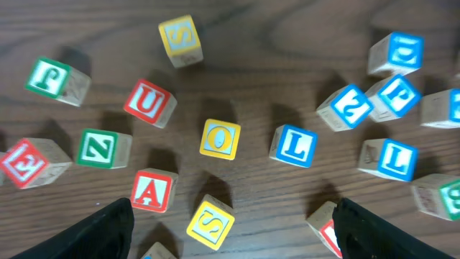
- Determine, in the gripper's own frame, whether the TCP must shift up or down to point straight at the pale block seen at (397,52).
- up
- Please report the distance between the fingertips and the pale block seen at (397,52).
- 21.4 cm
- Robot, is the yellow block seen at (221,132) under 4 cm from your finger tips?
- no
